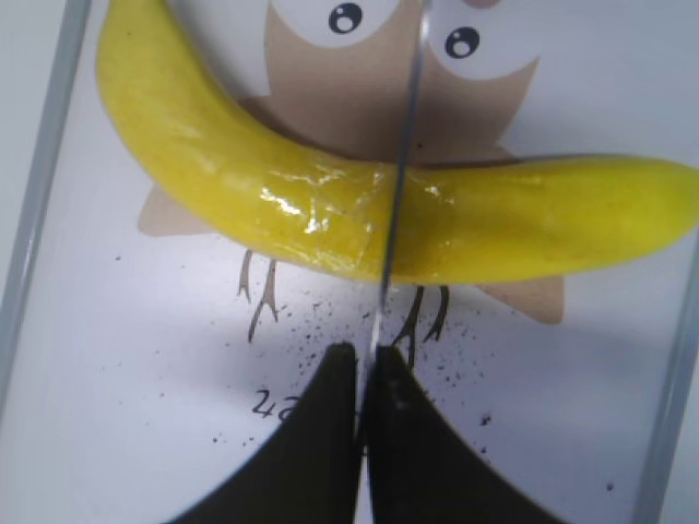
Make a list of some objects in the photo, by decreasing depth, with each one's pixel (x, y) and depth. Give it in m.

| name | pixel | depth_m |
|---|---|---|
| white owl tray | [146, 355] | 0.171 |
| yellow banana | [276, 197] | 0.136 |

